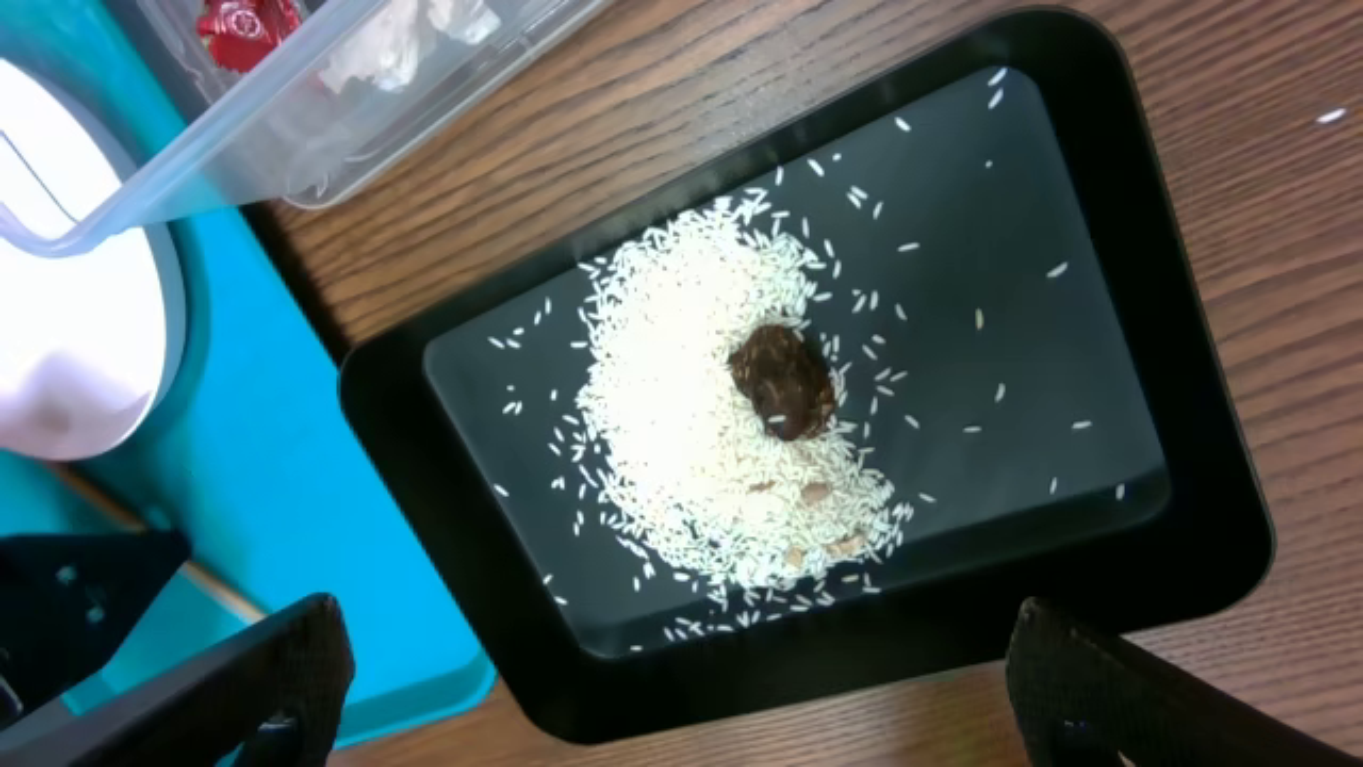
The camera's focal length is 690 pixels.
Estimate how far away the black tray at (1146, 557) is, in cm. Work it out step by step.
Physical size ≈ 27.2 cm
Edges: (415, 529), (1192, 288)
Apparent size = sqrt((1192 - 415)^2 + (529 - 288)^2) = 814 px
Depth = focal length * physical size / apparent size = 690 * 27.2 / 814 = 23.1 cm
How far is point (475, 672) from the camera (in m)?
0.330
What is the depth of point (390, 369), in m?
0.270
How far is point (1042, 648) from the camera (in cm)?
8.6
